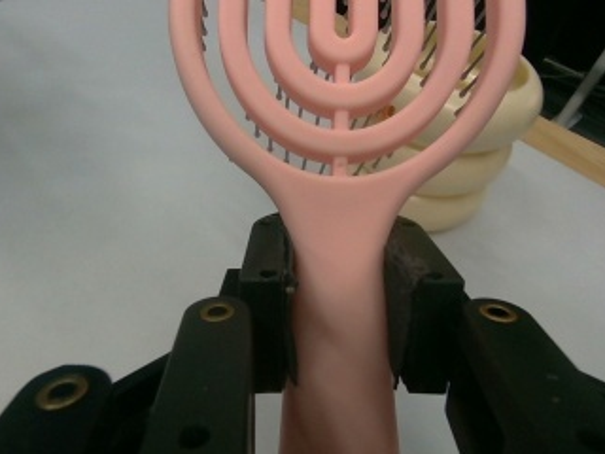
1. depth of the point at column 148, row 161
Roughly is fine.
28cm
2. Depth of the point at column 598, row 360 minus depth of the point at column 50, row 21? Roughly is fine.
-16cm
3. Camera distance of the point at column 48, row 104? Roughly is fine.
31cm
